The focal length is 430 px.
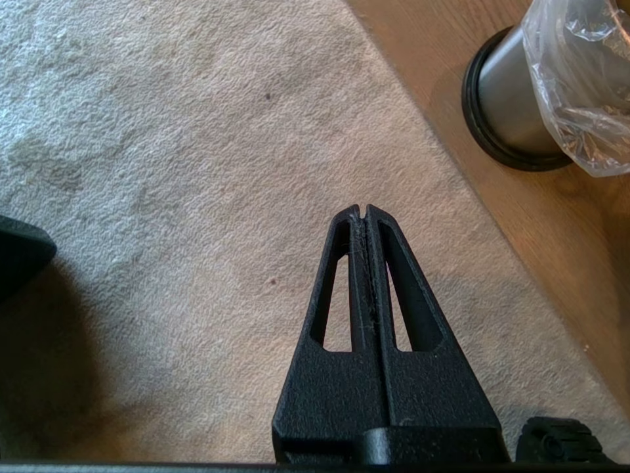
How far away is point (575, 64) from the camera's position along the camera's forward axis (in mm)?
397

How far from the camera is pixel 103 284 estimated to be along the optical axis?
2.152ft

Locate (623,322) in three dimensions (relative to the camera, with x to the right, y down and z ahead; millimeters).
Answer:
(482, 135, 652)

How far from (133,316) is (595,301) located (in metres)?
0.71

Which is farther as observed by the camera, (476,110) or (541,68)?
(476,110)

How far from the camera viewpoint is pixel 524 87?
0.53 metres

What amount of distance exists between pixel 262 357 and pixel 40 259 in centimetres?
34.8

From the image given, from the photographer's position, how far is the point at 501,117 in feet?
2.03

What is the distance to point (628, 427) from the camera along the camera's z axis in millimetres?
640

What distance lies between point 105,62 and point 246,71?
22.1cm

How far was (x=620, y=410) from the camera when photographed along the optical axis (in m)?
0.64

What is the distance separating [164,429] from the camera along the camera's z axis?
2.101 ft

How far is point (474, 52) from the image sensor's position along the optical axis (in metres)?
0.69

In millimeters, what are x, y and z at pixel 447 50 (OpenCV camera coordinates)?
(212, -296, 682)

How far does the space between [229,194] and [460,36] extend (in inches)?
17.56

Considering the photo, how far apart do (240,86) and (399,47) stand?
0.849ft

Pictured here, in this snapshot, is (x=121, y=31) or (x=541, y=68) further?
(x=121, y=31)

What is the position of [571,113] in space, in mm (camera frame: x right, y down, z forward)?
(260, -125, 428)

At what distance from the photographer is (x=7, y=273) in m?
0.58

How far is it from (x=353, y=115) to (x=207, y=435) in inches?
21.03
